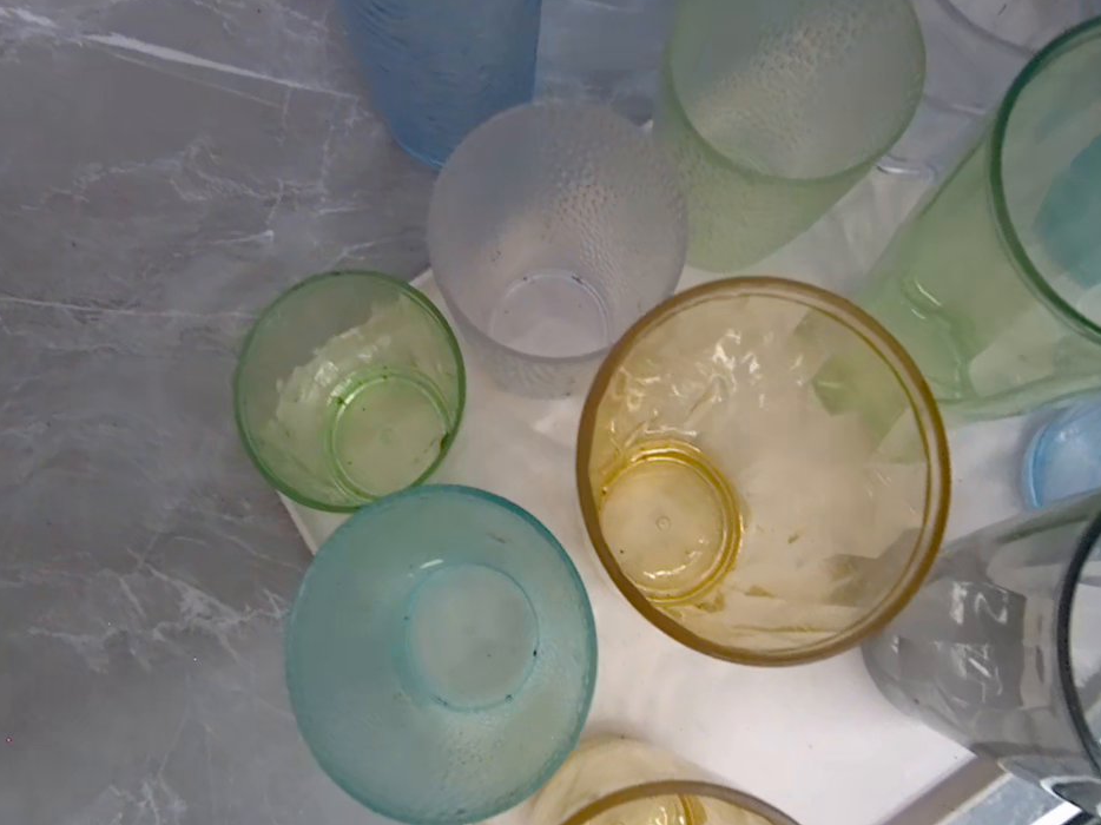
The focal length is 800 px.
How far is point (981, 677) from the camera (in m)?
0.205
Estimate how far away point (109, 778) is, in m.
0.316
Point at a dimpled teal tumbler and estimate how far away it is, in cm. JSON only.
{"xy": [441, 621], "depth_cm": 20.4}
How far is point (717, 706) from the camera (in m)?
0.306
